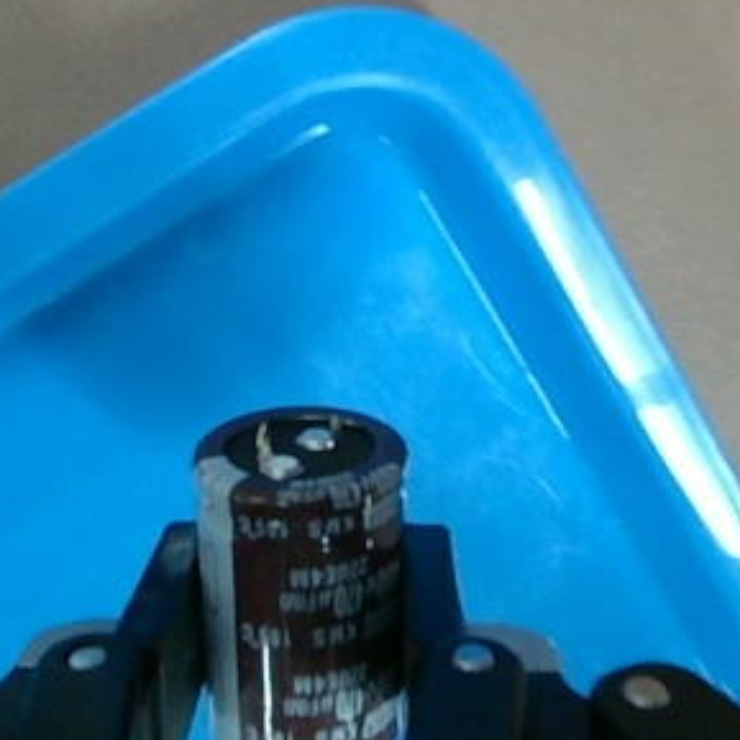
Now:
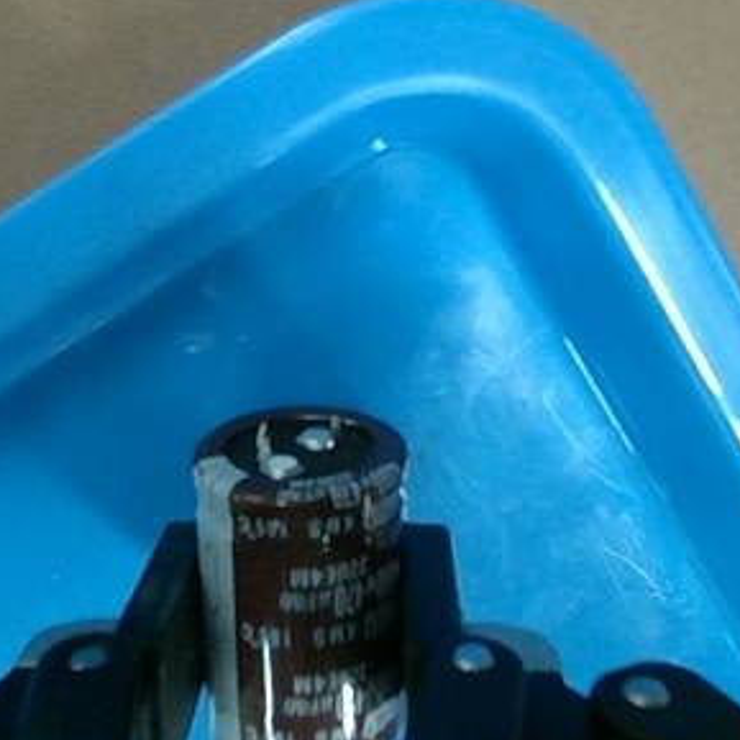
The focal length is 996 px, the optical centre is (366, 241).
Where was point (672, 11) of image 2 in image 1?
[568, 19]
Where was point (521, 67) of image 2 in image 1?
[433, 69]
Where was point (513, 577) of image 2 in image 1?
[436, 486]
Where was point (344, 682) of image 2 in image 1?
moved
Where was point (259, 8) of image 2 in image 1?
[228, 13]
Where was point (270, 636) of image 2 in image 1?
moved
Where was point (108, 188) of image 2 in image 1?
[106, 160]
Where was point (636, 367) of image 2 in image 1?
[532, 310]
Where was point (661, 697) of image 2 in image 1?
on the gripper
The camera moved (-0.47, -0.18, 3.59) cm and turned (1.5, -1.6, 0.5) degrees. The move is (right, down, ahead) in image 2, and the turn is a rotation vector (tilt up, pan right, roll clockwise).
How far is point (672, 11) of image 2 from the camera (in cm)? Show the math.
Match in image 1: (568, 19)
Lens distortion: small
Without the rotation = (568, 19) rotated by (-1.5, 1.6, -0.5) degrees = (594, 43)
Parallax in x = 594 − 672 = -78 px
Pixels from centre = 594 − 366 = 228 px
Depth = (focal length × move right − pixels from centre × move ahead) ÷ parallax = (996 × (-0.47) − 228 × 3.59) ÷ (-78) = (-468.12 − 818.52) ÷ (-78) = -1286.64 ÷ (-78) = 16.5 cm
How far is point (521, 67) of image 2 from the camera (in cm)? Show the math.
Match in image 1: (433, 69)
Lens distortion: small
Without the rotation = (433, 69) rotated by (-1.5, 1.6, -0.5) degrees = (459, 95)
Parallax in x = 459 − 521 = -62 px
Pixels from centre = 459 − 366 = 93 px
Depth = (focal length × move right − pixels from centre × move ahead) ÷ parallax = (996 × (-0.47) − 93 × 3.59) ÷ (-62) = (-468.12 − 333.87) ÷ (-62) = -801.99 ÷ (-62) = 12.9 cm
